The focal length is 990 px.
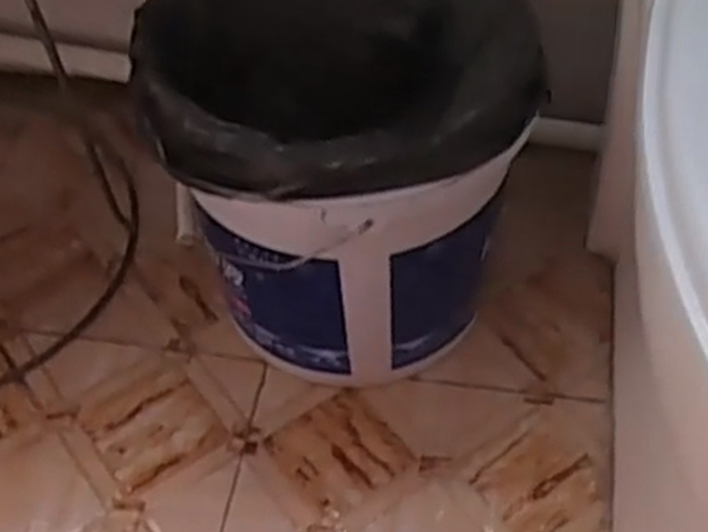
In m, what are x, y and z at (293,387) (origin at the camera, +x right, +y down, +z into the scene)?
(-0.048, 0.099, 0.799)

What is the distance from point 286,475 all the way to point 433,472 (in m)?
0.112

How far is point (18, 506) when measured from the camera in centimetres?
74.3

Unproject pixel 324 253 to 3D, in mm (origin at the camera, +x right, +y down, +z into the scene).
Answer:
(-18, -7, 647)

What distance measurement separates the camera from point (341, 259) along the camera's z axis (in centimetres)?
65.8

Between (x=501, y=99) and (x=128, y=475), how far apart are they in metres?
0.395

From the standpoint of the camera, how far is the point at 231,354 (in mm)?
820

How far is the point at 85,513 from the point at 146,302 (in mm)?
195

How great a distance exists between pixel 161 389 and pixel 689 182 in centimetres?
52.5

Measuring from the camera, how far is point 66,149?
0.923 meters

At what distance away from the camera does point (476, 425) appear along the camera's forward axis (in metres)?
0.770

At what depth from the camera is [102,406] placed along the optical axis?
2.599 feet

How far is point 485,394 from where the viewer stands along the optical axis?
78.8cm

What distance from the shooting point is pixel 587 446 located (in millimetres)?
750

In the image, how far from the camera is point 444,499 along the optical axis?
0.736m

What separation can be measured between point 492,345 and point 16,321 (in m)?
0.399

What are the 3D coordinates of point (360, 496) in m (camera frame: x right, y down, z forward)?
(0.006, 0.174, 0.738)
